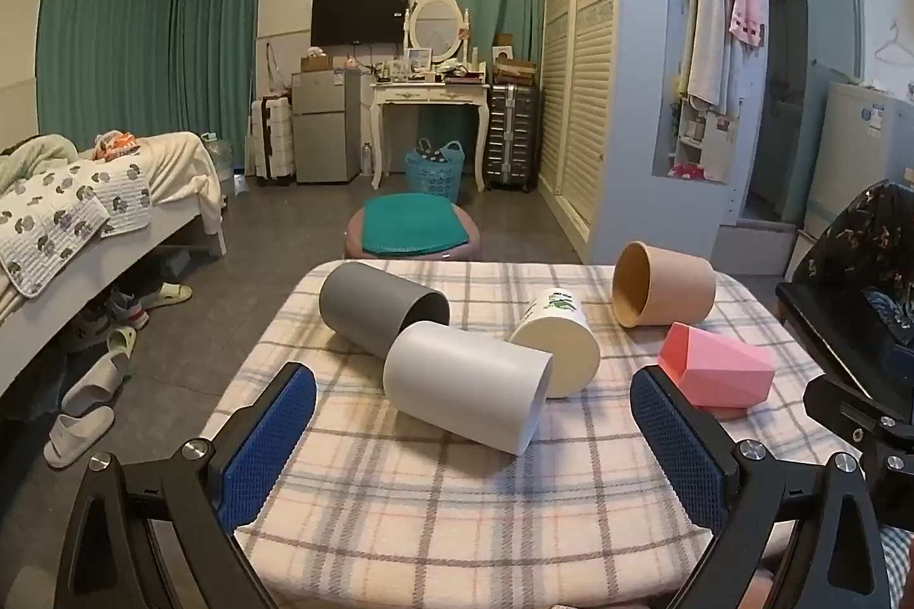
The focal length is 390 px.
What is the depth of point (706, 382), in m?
0.245
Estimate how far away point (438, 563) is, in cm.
16.7
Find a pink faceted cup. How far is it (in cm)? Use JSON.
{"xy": [717, 372], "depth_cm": 24.3}
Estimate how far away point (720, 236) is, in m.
1.510
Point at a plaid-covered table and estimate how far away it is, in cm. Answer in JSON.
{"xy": [423, 508], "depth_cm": 20.2}
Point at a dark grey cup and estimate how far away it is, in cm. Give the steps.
Position in the image: (379, 308)
Endpoints: (368, 352), (396, 275)
Span in pixels = √((396 - 368)² + (352 - 275)²) = 82 px
Real span ≈ 6.7 cm
Depth = focal length · real span / span in pixels = 390 · 6.7 / 82 = 31.9 cm
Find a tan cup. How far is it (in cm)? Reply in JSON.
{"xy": [663, 293], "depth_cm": 33.4}
